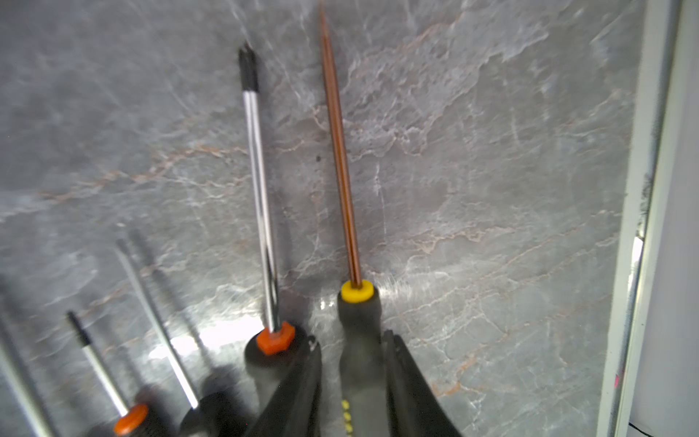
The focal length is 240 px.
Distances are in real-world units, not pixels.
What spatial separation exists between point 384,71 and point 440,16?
0.027 meters

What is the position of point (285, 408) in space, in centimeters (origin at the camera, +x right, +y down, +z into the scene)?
(-1.8, 5.0, 6.7)

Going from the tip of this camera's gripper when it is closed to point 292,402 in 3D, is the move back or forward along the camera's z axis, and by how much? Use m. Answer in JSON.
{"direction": "back", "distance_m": 0.026}

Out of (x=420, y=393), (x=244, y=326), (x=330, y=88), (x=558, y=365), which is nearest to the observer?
(x=420, y=393)

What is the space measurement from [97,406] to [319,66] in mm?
169

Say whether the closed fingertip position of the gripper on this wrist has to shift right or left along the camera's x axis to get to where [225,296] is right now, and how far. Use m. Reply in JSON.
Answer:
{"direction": "left", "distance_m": 0.055}

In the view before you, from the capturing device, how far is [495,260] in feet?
0.391

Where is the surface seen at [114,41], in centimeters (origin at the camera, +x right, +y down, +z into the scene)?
(-7.7, -5.2, 8.0)

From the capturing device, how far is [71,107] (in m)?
0.082

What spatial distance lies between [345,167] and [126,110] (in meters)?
0.078

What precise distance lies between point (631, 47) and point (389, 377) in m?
0.157

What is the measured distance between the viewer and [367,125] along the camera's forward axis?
0.315ft

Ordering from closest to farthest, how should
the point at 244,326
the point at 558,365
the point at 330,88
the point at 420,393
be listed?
the point at 420,393, the point at 330,88, the point at 244,326, the point at 558,365

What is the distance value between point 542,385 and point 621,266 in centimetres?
7.7

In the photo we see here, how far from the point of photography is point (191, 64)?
0.275 ft

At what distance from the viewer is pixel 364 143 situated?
9.8 cm

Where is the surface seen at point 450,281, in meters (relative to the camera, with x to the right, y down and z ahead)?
(0.048, 0.031, 0.119)

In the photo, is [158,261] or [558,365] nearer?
[158,261]

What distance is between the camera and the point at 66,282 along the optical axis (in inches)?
3.78

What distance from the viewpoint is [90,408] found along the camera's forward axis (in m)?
0.111

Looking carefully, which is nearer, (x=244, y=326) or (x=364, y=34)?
(x=364, y=34)

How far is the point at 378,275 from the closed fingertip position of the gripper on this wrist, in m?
0.032

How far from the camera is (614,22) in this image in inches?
3.89

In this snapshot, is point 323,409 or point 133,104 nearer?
point 133,104

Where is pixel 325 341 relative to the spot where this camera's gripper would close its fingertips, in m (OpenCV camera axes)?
(-0.013, 0.007, 0.023)

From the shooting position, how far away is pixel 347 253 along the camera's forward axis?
4.20 inches
